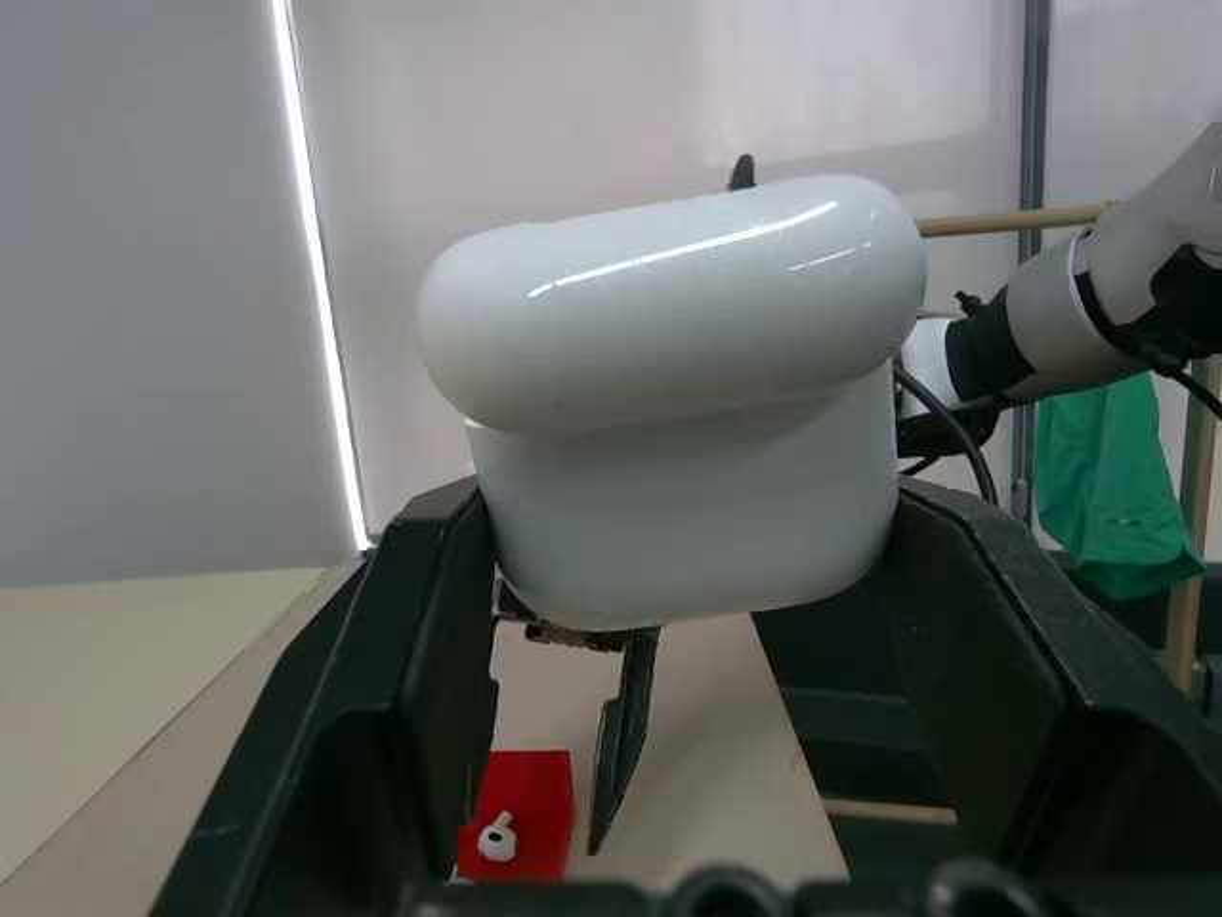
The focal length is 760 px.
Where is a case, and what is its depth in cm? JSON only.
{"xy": [678, 402], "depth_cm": 7.6}
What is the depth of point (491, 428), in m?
0.081
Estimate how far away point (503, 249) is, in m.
0.075
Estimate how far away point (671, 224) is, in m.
0.073
